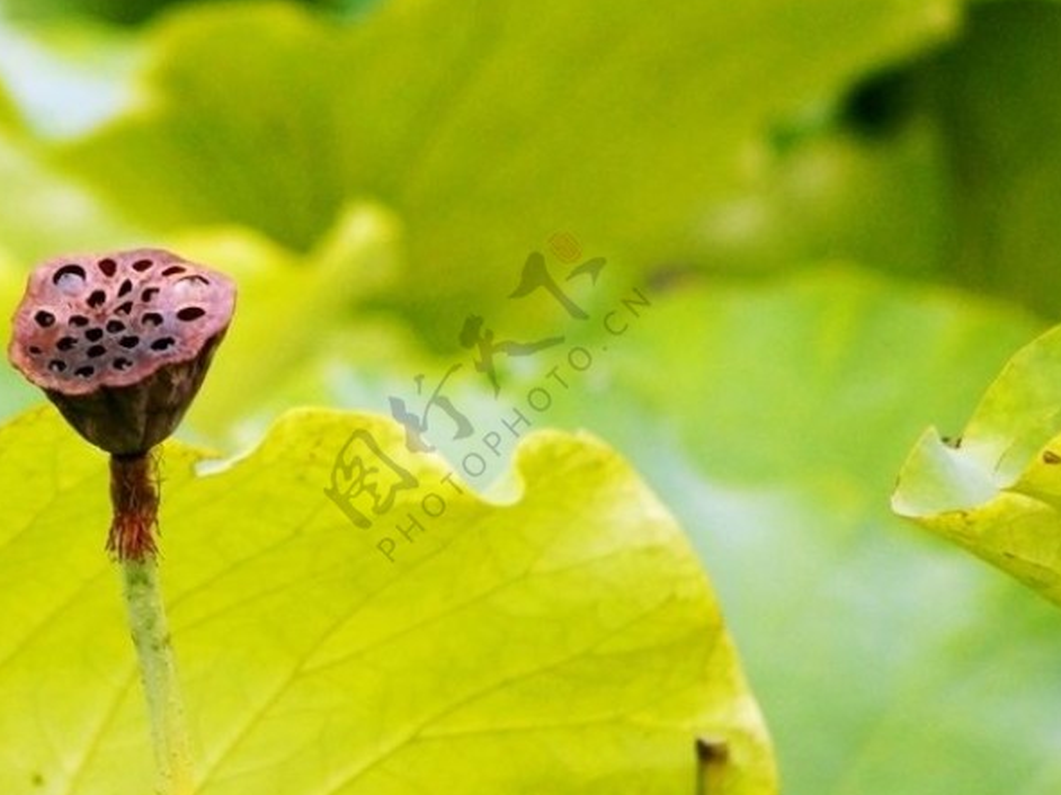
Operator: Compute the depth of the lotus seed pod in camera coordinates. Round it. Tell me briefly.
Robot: Measured from the camera, the lotus seed pod is 5 ft away.
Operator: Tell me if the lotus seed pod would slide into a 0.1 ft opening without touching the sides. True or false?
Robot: false
